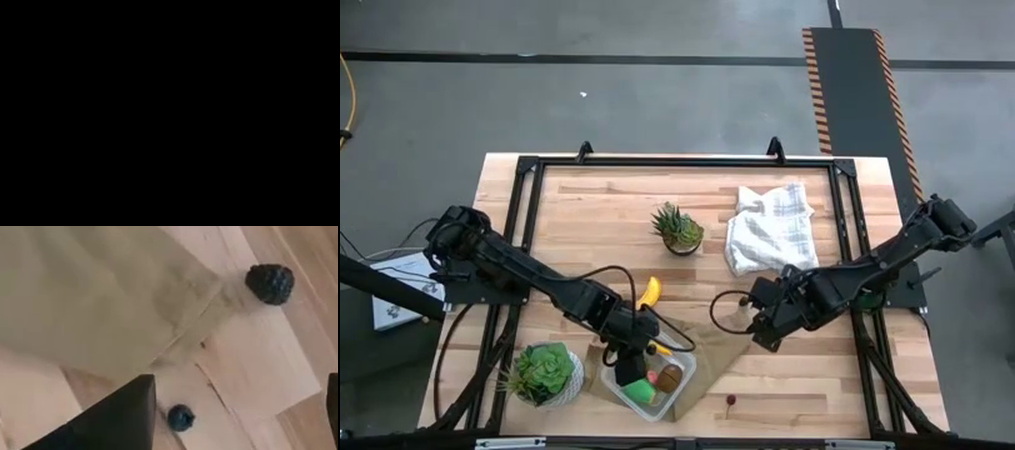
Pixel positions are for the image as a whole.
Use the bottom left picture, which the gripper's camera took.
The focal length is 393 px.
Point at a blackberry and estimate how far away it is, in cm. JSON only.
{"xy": [270, 285], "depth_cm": 21.5}
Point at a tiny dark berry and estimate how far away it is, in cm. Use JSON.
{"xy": [180, 420], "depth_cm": 22.3}
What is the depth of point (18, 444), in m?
0.229
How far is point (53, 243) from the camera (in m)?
0.224
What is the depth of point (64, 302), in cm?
22.3
